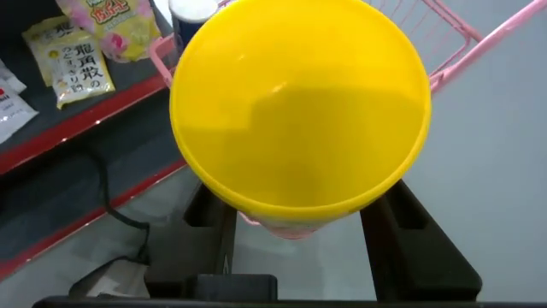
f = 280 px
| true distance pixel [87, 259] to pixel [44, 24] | 30 in. |
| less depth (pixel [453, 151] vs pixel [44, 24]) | Pixel [44, 24]. |
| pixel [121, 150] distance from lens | 43 in. |
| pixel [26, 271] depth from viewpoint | 40 in. |
